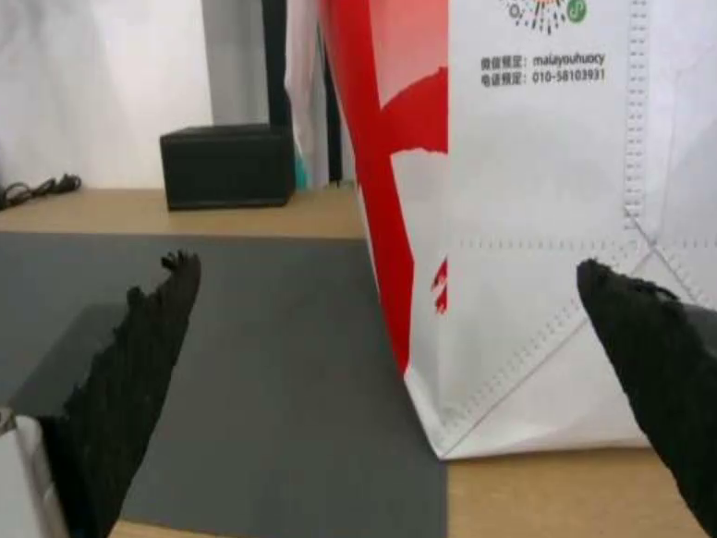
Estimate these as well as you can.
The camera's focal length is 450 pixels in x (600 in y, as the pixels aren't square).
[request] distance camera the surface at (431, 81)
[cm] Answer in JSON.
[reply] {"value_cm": 22.5}
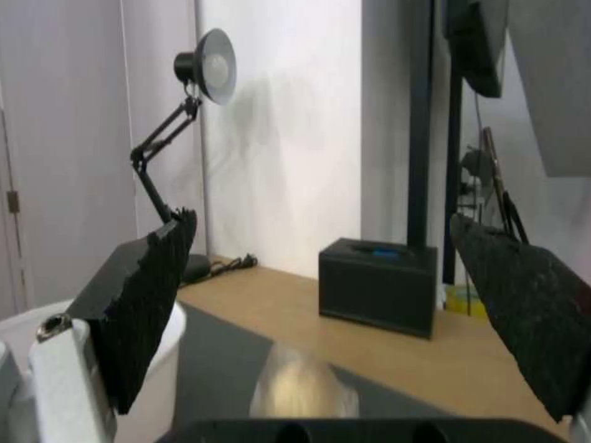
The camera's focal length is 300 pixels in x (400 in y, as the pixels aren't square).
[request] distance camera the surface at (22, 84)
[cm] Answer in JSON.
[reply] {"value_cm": 85.7}
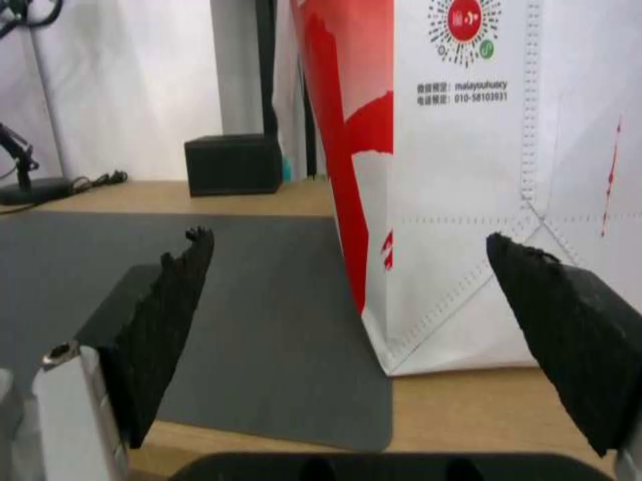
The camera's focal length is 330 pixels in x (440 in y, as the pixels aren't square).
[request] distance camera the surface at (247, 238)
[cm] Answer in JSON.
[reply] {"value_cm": 52.5}
